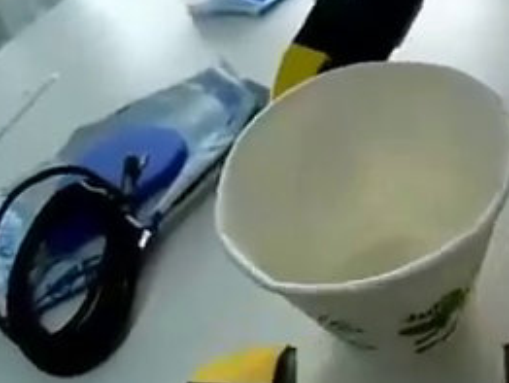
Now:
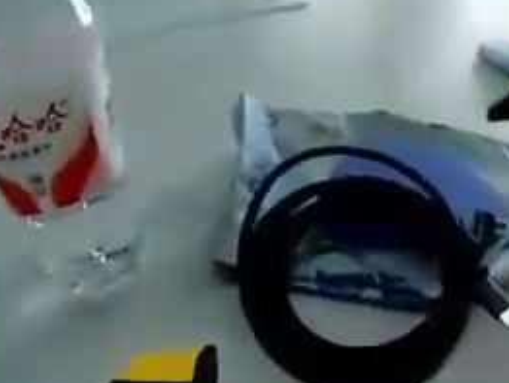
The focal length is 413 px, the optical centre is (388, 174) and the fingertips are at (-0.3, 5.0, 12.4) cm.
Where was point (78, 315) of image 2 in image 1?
out of view
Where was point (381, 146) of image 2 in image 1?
[70, 159]
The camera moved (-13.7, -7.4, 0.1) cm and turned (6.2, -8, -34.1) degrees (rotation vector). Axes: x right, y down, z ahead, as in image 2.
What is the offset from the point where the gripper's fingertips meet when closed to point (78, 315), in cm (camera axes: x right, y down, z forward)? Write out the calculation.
In image 1: out of view, so can't triangulate
Estimated depth ~ 13.9 cm
Right of the camera ~ -14.0 cm
Down from the camera ~ 6.4 cm
Offset = (right, down, depth) - fingertips = (-14.0, 6.4, 13.9) - (-0.3, 5.0, 12.4) = (-13.7, 1.4, 1.5) cm
Between the fingers? no
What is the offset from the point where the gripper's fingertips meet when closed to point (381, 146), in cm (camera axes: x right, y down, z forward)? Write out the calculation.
In image 1: (70, 159)
Lens distortion: too large to triangulate
Estimated depth ~ 25.2 cm
Right of the camera = (x - centre x) * depth / focal length = (381 - 388) * 25.2 / 413 = -0.4 cm
Down from the camera = (y - centre y) * depth / focal length = (146 - 174) * 25.2 / 413 = -1.7 cm
Offset = (right, down, depth) - fingertips = (-0.4, -1.7, 25.2) - (-0.3, 5.0, 12.4) = (-0.1, -6.7, 12.8) cm
Between the fingers? no
